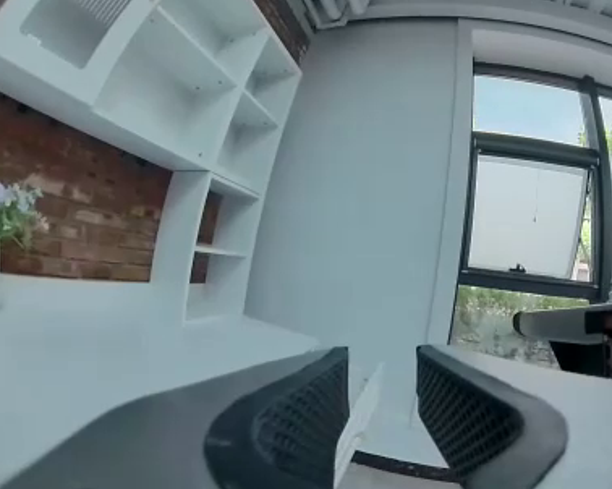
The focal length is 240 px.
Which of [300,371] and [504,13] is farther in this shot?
[504,13]

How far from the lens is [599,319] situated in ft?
0.319

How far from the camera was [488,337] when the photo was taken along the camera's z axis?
1.129 meters

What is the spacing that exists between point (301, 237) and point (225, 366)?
84.1cm

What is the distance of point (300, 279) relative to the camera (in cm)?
133.1

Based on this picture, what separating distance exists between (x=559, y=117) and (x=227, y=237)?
222.1 centimetres

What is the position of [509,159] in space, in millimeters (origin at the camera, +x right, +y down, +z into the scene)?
(1254, -550, 1135)

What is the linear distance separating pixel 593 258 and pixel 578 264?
0.133 metres

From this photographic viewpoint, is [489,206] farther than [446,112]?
Yes

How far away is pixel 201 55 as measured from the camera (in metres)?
0.688

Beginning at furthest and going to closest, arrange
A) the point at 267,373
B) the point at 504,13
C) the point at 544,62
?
the point at 544,62
the point at 504,13
the point at 267,373

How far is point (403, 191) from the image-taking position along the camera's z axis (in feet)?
3.665

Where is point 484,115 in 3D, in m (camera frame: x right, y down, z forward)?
(1.163, -0.898, 1.228)

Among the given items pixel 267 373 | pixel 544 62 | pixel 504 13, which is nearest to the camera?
pixel 267 373

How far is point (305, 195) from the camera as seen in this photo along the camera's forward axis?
1.377 meters

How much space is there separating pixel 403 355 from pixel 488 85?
1911 mm

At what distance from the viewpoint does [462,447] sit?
6.7 cm

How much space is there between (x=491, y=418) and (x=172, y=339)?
0.811 meters

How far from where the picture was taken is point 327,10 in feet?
3.929

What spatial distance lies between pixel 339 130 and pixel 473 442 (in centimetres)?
147.1

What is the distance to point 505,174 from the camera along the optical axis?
1.178 meters

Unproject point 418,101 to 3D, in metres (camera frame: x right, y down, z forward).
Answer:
(0.585, -0.814, 1.133)
